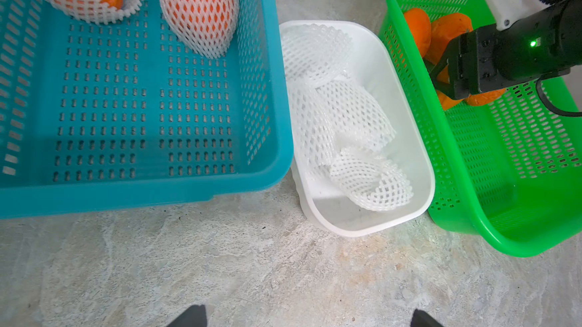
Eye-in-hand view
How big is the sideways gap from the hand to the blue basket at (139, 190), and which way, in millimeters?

left: 108

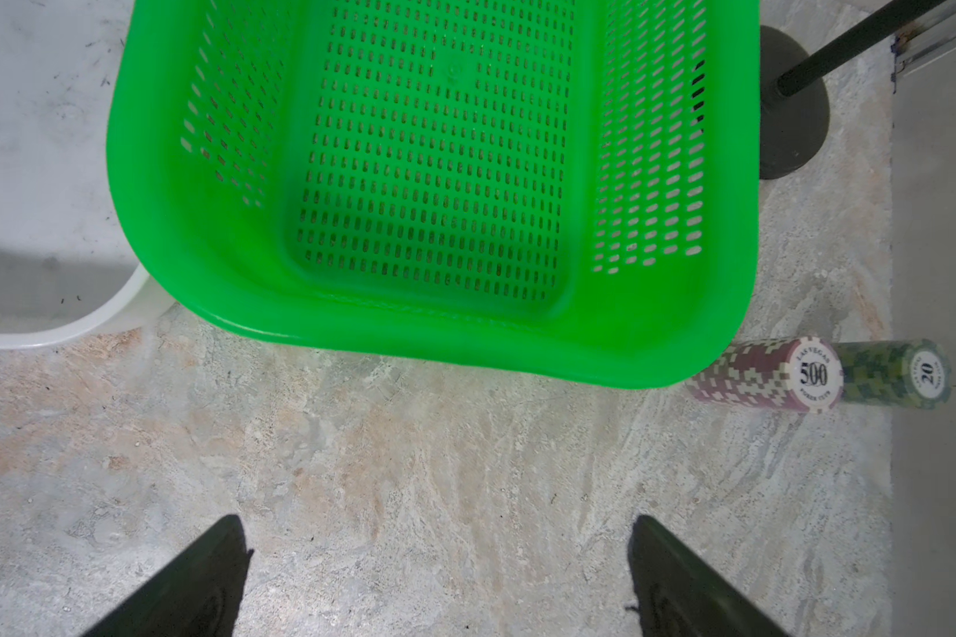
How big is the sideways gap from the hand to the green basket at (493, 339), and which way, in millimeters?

right: 24

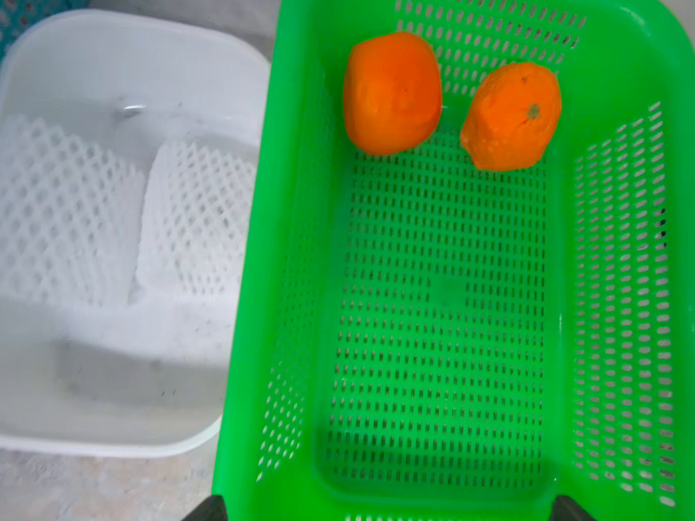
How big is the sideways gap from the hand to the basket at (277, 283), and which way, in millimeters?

left: 57

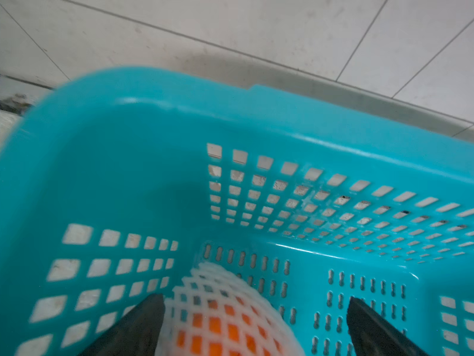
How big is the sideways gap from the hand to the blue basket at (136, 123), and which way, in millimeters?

left: 42

